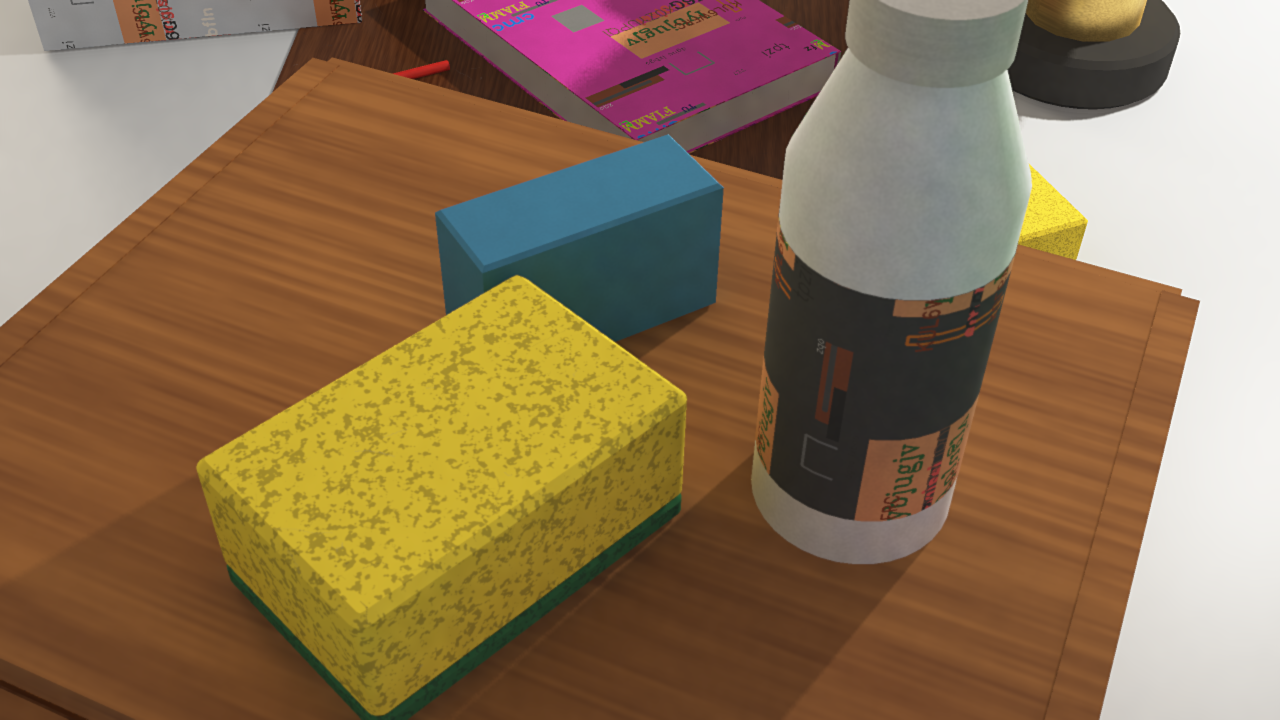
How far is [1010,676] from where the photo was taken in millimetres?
294

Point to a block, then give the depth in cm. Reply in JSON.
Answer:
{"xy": [595, 238], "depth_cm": 33.7}

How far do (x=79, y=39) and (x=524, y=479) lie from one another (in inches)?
29.69

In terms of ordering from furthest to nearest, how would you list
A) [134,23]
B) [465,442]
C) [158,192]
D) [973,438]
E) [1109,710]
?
[134,23], [1109,710], [158,192], [973,438], [465,442]

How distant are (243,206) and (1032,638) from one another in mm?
247

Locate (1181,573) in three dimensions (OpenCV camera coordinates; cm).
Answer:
(24.0, 9.4, 62.0)

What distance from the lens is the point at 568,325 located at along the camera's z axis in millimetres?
312

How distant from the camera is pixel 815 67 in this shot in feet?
2.866

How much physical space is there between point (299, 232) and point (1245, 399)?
50.3 centimetres

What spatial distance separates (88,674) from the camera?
0.291 metres

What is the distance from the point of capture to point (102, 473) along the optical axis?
331 mm

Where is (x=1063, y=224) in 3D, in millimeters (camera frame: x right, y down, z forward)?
(223, -71, 740)

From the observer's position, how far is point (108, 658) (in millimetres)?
294

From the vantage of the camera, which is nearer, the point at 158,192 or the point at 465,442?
the point at 465,442

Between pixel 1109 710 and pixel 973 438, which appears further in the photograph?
pixel 1109 710

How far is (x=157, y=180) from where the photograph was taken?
32.14 inches

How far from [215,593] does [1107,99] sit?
71.9 cm

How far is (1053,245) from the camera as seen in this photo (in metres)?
0.745
